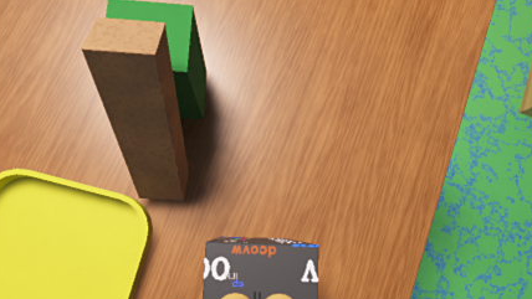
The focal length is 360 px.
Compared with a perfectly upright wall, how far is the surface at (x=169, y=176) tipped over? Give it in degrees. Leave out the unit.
27
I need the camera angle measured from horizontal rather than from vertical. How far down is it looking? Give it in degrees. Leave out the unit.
77
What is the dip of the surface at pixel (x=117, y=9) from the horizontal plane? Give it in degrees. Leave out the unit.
0
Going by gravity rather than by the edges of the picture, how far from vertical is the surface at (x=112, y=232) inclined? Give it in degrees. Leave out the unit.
90
